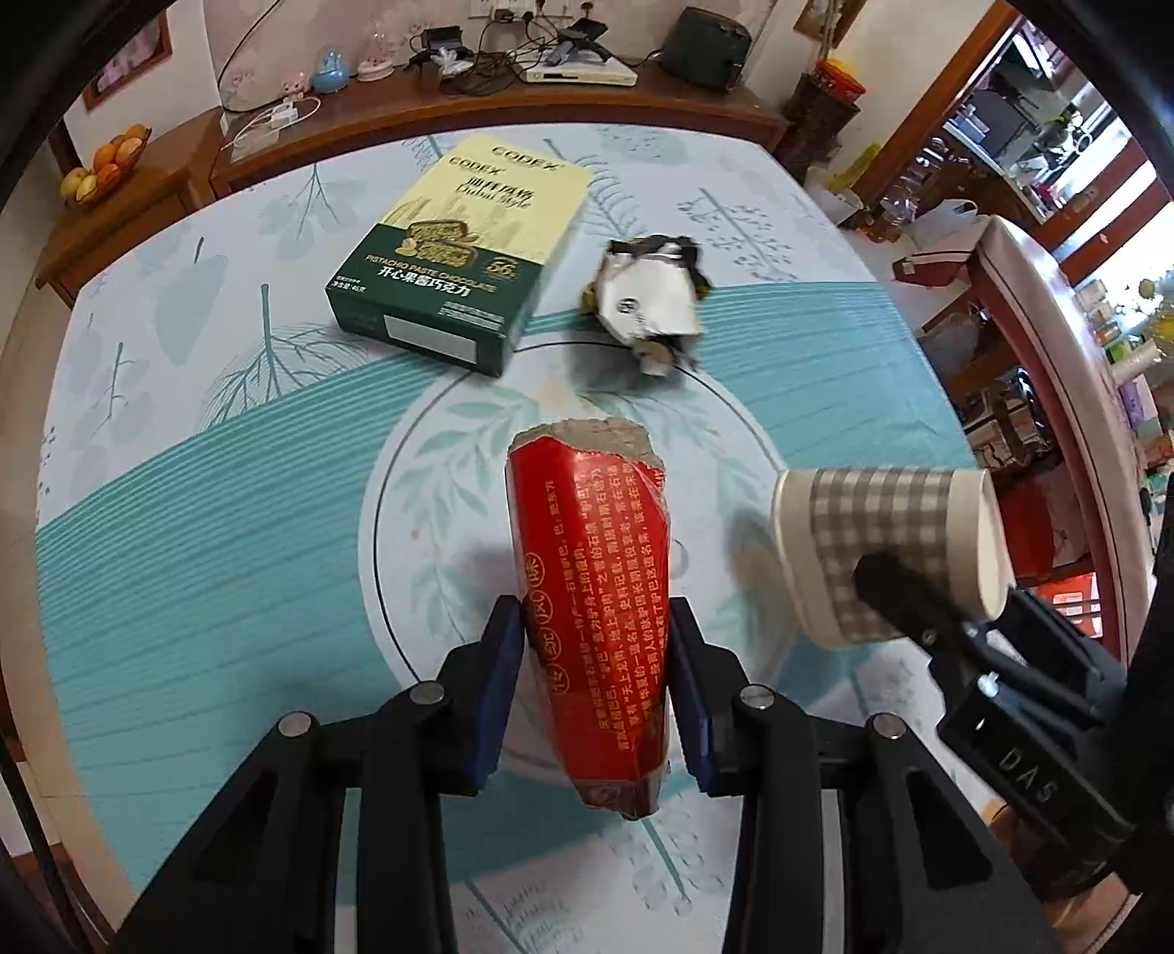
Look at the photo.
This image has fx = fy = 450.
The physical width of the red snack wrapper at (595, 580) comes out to 0.032 meters.
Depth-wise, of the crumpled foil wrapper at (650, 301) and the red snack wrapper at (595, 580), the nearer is the red snack wrapper.
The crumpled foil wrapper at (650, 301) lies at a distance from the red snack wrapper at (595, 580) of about 0.123 meters.
